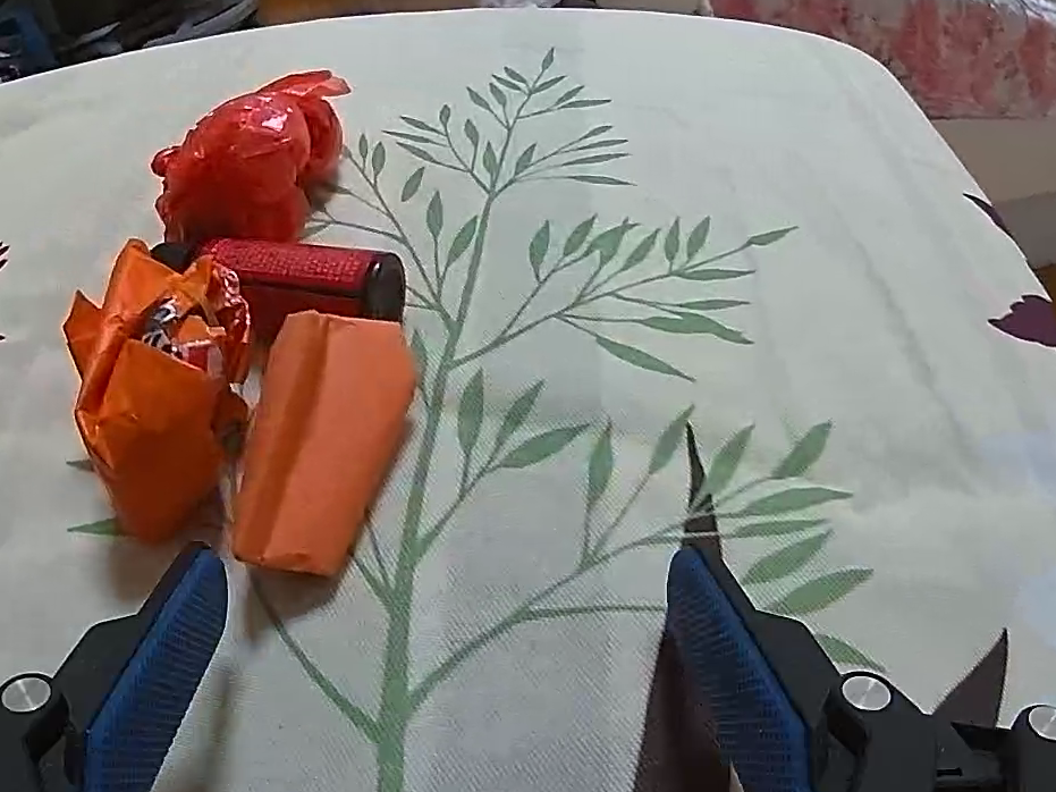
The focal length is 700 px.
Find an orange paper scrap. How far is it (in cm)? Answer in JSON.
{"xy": [336, 395], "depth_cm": 13.7}
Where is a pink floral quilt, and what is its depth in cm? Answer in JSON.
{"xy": [998, 6], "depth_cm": 56.2}
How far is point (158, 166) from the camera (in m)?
0.187
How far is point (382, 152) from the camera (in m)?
0.237
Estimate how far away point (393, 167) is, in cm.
22.9
